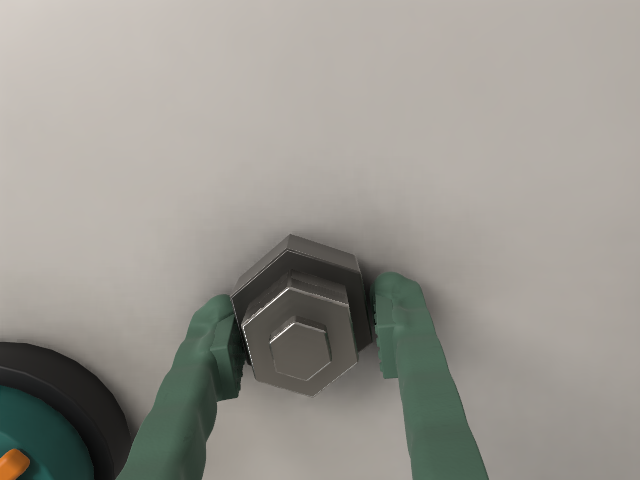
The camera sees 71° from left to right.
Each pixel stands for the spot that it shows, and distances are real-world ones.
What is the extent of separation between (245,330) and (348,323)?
31 millimetres

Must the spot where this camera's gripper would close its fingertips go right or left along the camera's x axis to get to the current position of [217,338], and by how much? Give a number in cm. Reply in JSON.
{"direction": "left", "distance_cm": 2.8}

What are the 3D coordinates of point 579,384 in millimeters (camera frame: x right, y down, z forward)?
(107, 59, 185)

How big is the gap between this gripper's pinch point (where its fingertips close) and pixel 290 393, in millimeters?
38

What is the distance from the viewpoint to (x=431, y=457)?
80 millimetres

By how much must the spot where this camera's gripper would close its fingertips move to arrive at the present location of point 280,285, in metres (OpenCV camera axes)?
(-0.008, -0.015, -0.031)

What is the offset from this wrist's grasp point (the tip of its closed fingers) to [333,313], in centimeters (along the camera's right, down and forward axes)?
(0.8, -0.7, -3.7)

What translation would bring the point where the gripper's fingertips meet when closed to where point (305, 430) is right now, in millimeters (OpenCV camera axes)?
(-2, 51, 18)

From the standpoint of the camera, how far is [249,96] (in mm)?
157

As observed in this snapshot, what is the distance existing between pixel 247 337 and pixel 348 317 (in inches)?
1.22

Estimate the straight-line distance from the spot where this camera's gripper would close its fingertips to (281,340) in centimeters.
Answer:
4.1

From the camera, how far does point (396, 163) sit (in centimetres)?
16.3

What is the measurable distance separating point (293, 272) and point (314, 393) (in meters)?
0.038

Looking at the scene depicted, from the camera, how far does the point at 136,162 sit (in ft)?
0.532

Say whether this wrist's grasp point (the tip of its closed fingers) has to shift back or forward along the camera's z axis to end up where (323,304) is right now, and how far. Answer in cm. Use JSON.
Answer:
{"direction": "back", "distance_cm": 3.8}

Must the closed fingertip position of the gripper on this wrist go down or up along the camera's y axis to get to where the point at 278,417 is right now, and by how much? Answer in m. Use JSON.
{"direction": "down", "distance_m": 0.045}

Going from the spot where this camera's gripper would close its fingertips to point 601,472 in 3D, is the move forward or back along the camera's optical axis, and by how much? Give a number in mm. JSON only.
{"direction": "forward", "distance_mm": 25}

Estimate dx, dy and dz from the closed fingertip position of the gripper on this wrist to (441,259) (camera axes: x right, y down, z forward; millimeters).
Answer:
(51, -22, 1)

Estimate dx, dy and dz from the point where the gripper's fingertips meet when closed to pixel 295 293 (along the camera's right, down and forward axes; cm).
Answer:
(-0.3, -1.3, -3.9)

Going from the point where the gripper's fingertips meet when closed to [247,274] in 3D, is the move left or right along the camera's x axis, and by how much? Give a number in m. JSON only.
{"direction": "left", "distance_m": 0.022}
